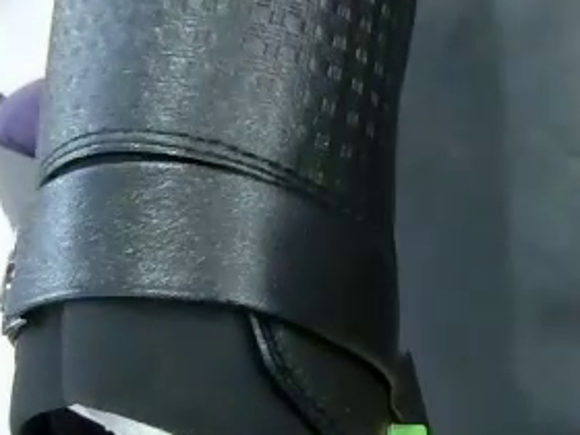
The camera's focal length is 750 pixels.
Check if the spot at x=560, y=71 is closer to camera than the spot at x=5, y=367. (yes/no) Answer: yes
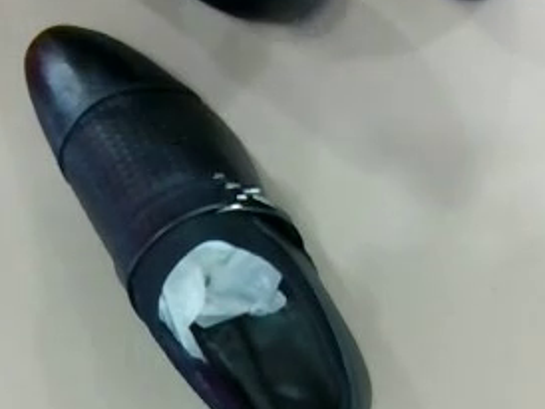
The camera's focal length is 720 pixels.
Check if the spot at x=428, y=114 is closer to camera than the lone shoe at x=201, y=274. (yes/no) Answer: no
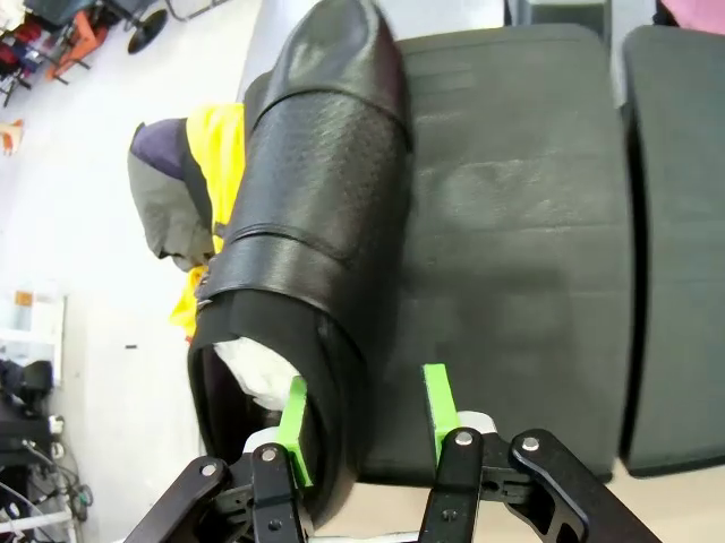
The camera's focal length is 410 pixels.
Check if the spot at x=462, y=39 is closer to camera than the glossy black shoe at x=323, y=216. (yes/no) Answer: no
